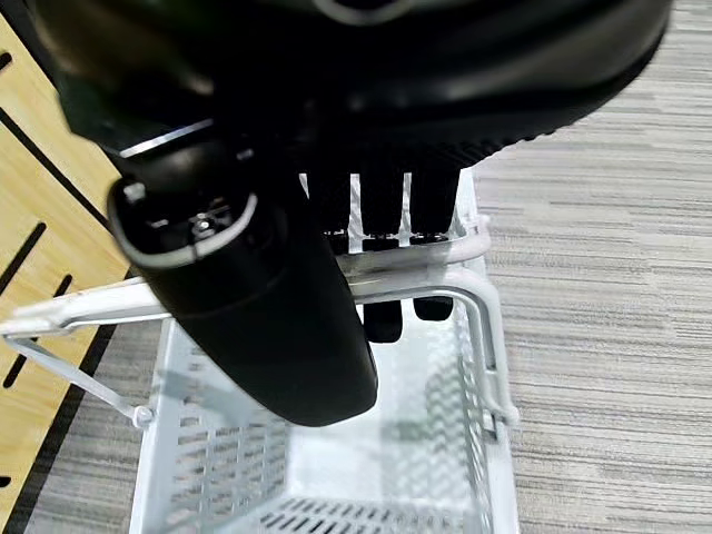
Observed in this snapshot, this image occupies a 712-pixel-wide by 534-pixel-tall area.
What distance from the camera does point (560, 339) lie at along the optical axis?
651 millimetres

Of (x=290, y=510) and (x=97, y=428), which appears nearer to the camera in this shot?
(x=290, y=510)

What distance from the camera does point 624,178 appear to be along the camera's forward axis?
2.837 feet

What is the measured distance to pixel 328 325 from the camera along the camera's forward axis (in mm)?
74

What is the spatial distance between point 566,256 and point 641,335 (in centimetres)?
20.8

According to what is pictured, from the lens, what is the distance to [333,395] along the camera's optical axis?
90 mm

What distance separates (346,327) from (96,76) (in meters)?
0.062

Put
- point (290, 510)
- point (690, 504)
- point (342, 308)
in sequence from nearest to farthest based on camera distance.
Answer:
point (342, 308), point (290, 510), point (690, 504)

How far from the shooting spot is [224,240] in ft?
0.173

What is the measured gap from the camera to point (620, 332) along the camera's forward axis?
2.129 feet

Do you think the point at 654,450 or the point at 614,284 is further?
the point at 614,284

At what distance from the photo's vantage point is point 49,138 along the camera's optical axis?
55.3cm

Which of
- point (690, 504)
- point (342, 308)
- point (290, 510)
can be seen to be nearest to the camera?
point (342, 308)

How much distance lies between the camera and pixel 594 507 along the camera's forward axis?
50.7cm

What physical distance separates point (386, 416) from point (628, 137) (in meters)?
1.082

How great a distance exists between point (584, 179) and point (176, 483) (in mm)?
1049

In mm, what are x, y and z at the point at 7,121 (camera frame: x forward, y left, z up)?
(486, 511, 231)

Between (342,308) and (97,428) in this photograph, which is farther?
(97,428)

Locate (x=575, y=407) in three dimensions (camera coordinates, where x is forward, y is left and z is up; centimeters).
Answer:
(58.4, -38.7, -22.6)

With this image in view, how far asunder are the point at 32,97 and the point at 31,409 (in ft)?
1.628

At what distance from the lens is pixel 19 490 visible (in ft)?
1.677

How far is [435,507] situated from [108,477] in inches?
22.84

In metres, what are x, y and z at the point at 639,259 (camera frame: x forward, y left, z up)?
(0.732, -0.625, 0.041)
